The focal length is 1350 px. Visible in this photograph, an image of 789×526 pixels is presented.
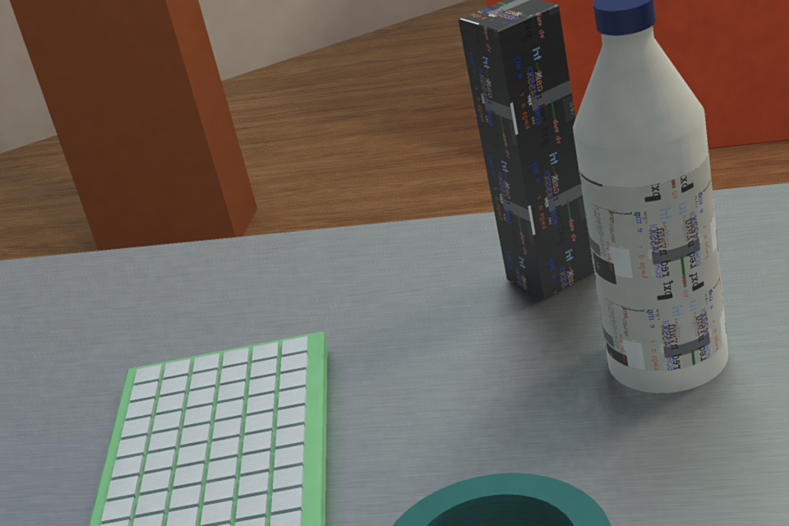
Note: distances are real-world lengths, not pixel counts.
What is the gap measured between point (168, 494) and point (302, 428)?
0.083m

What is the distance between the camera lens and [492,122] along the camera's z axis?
0.822 metres

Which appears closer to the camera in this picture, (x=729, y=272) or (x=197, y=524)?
(x=197, y=524)

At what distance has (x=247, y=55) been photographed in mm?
3505

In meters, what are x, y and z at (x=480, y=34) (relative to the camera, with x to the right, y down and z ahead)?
(0.050, -0.134, 0.791)

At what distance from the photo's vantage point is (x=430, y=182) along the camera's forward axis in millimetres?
2733

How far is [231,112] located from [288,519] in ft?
8.766

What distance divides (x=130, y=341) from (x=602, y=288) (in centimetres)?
34.9

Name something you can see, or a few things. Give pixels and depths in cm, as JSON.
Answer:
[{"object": "bottle", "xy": [649, 209], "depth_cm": 69.5}]

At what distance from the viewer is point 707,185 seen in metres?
0.707

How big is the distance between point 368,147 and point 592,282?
210.1cm

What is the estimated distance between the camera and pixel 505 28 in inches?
30.56

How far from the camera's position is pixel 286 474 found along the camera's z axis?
728mm

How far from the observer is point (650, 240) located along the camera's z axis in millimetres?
704

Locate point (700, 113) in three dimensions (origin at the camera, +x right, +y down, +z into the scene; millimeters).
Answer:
(157, -77, 693)

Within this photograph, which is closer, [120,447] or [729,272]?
[120,447]

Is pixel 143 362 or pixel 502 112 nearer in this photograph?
pixel 502 112

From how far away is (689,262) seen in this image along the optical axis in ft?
2.341
